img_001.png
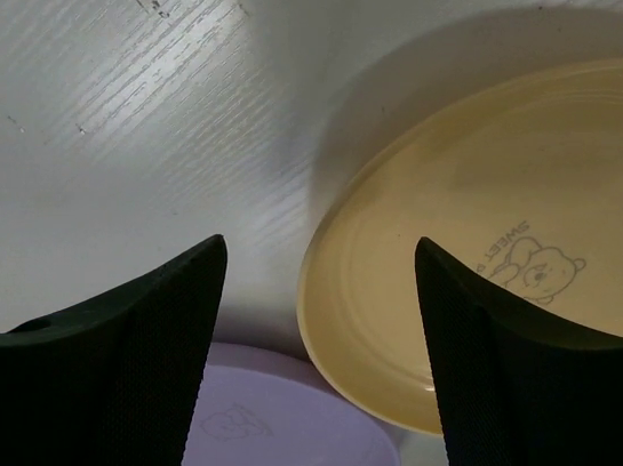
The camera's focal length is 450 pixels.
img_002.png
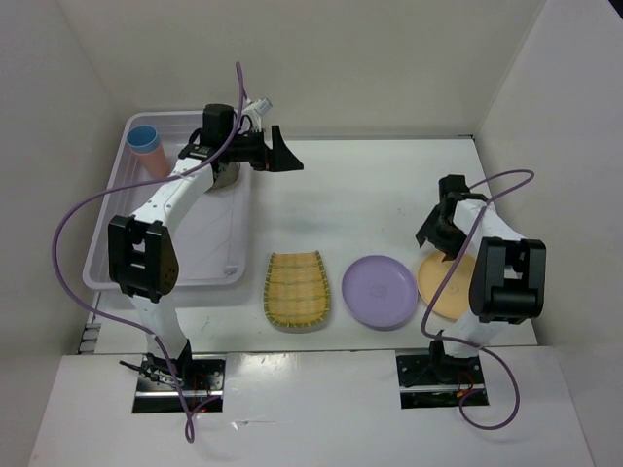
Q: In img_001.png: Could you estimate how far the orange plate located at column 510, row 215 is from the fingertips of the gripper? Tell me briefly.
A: approx 0.082m
